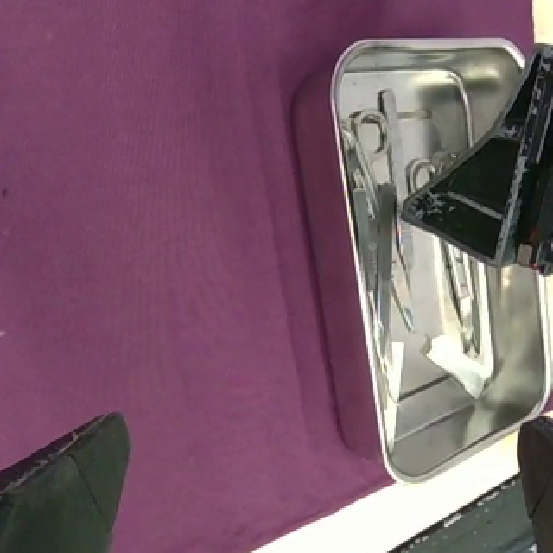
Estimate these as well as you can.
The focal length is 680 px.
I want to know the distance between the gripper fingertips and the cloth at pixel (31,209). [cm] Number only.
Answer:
19.7
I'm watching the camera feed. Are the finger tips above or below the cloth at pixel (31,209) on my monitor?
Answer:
below
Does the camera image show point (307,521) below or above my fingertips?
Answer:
below
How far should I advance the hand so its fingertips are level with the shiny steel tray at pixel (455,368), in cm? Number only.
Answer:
20.2
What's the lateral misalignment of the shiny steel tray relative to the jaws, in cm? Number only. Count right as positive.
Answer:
8.8
